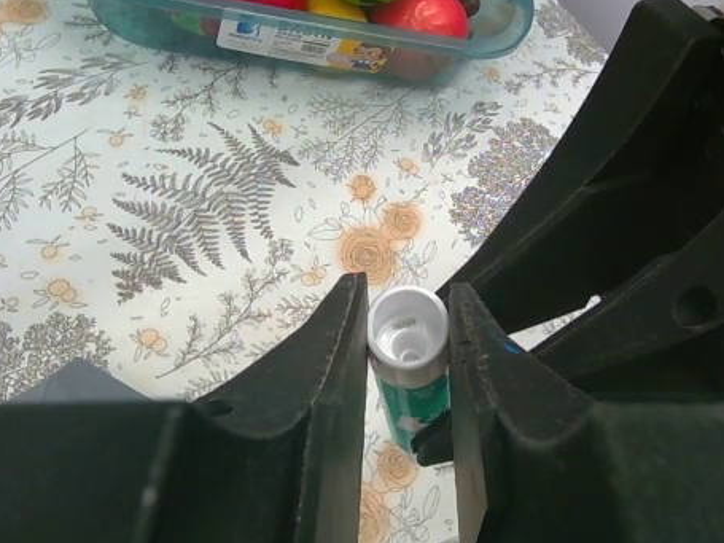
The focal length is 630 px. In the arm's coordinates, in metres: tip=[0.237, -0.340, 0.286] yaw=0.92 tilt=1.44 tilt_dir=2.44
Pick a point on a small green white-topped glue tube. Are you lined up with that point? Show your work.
Small green white-topped glue tube: pixel (408, 317)
Spot straight below the gripper: (242, 470)
Error right in the image: about -0.004 m
Error up in the image: about -0.010 m (as if seen from straight overhead; perspective puts the point's pixel above the landing spot)
Image right, in the arm's axes = (cos(yaw), sin(yaw)) = (cos(0.92), sin(0.92)) = (0.606, 0.796)
Image up, in the arm's axes = (-sin(yaw), cos(yaw)) = (-0.796, 0.606)
Move = error right * image right + error up * image up = -0.004 * (0.606, 0.796) + (-0.010) * (-0.796, 0.606) = (0.006, -0.009) m
Goal = tip + move = (0.237, -0.340) + (0.006, -0.009) = (0.243, -0.349) m
Length of the move = sqrt(0.006^2 + (-0.009)^2) = 0.011 m
Lined up (within 0.02 m)? 0.011 < 0.02, so yes
